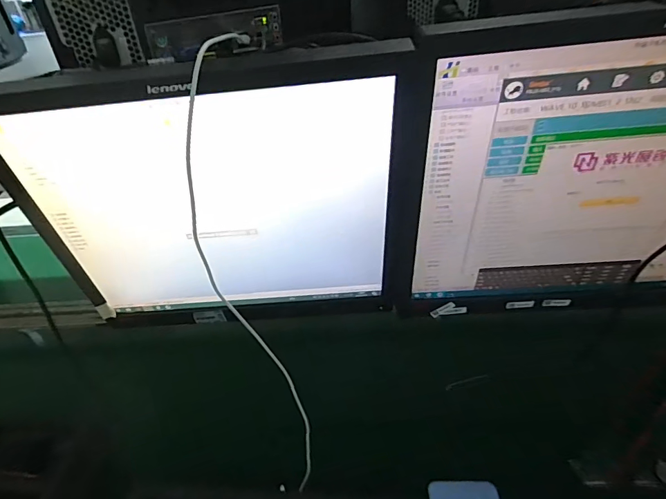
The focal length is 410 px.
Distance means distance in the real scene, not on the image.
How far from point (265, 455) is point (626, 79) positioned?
0.551m

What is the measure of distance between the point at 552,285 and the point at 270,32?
445 millimetres

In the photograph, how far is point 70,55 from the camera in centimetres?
43.1

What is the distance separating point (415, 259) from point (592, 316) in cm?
33.3

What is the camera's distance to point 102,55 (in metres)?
0.438

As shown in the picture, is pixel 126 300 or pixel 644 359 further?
pixel 644 359

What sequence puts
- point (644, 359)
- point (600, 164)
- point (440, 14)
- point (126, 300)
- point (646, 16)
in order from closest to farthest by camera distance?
point (646, 16) → point (600, 164) → point (440, 14) → point (126, 300) → point (644, 359)

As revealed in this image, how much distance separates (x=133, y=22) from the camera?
43.8 cm

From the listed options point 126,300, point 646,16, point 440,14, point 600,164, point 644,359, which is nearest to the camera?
point 646,16

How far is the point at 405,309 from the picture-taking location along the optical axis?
20.18 inches

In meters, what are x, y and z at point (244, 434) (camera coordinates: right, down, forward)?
(-0.122, 0.251, 0.546)

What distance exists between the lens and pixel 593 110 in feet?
1.159

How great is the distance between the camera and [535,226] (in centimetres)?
42.8

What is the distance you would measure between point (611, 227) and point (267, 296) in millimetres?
374

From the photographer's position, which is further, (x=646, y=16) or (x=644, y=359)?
(x=644, y=359)

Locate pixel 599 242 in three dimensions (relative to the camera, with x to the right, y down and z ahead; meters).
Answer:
(0.269, -0.007, 0.442)

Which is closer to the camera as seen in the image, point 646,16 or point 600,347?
point 646,16

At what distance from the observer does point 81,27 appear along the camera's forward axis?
0.423 metres

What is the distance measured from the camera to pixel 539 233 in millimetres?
436

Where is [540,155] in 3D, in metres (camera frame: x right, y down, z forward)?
(0.180, -0.083, 0.376)

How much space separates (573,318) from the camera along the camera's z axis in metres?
0.648

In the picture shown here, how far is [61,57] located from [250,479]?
556 millimetres

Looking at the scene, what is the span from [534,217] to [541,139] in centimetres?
8.2
